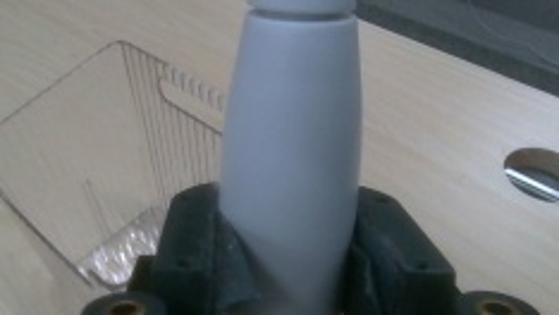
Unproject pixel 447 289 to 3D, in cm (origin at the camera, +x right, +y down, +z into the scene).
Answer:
(2.3, 1.9, 7.4)

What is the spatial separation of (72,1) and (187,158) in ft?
1.099

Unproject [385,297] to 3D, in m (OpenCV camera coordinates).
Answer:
(0.016, 0.021, 0.078)

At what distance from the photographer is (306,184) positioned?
0.083 m

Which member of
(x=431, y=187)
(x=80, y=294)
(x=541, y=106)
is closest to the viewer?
(x=80, y=294)

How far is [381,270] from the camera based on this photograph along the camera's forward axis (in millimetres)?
81

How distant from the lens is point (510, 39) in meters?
1.506

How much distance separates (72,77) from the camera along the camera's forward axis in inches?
9.46

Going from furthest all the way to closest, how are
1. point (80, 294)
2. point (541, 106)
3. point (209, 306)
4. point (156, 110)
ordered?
1. point (541, 106)
2. point (156, 110)
3. point (80, 294)
4. point (209, 306)

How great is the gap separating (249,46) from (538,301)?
0.267 metres

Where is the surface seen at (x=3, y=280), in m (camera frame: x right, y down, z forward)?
(-0.161, 0.072, 0.285)

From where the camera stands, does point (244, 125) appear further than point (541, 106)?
No

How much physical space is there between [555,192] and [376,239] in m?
0.315

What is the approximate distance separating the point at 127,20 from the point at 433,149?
301mm

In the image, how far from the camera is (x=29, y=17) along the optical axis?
0.491 meters

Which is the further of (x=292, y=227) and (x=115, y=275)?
(x=115, y=275)

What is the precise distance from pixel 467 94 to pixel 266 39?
1.194 feet

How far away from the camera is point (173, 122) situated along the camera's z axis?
10.06 inches

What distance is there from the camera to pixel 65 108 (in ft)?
0.800

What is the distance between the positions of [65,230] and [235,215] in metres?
0.219

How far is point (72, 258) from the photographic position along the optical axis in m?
0.288

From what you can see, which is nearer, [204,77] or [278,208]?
[278,208]

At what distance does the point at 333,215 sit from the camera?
8.7 cm
